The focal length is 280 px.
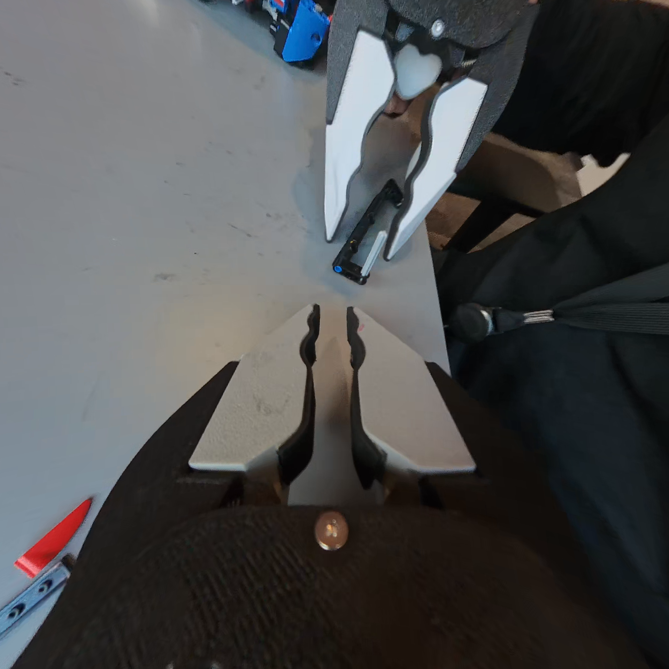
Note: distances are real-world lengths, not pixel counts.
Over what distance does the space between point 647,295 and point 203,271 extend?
0.826 feet

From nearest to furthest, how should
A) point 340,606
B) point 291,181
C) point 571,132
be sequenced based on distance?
point 340,606
point 291,181
point 571,132

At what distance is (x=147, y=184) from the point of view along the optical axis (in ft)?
0.528

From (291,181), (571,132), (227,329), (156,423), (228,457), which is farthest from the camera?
(571,132)

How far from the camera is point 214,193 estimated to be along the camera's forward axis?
0.176 meters

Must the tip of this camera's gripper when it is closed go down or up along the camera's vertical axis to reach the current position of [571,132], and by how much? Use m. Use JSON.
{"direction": "up", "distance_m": 0.181}

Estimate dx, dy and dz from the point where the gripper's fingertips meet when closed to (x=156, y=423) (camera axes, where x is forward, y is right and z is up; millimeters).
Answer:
(-26, -80, -55)

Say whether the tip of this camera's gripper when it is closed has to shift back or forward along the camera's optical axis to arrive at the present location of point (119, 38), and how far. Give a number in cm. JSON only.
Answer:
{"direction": "forward", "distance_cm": 3.4}

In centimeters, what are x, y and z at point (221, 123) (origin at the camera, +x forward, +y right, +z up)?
(19.6, -7.9, 14.7)

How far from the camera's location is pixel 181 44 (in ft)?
0.671

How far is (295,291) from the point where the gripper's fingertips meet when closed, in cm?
3.5

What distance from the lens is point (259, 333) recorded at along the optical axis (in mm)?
158

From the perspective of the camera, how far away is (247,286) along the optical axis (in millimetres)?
164

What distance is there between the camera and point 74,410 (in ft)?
0.384

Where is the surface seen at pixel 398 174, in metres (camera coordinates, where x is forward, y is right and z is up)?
(0.253, 0.058, 0.144)

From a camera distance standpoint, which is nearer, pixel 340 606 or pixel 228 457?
pixel 340 606

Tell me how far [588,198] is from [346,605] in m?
0.299

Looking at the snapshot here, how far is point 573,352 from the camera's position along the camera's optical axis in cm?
18.5

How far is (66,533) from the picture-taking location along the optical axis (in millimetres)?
102

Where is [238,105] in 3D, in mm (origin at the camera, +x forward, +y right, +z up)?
(207, -71, 169)

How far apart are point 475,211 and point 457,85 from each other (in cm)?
34.4

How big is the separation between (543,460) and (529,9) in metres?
0.250

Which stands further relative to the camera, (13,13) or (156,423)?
(13,13)

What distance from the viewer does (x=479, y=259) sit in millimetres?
262

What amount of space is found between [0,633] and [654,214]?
35.7cm

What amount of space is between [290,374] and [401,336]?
0.122 meters

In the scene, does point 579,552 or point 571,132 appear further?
point 571,132
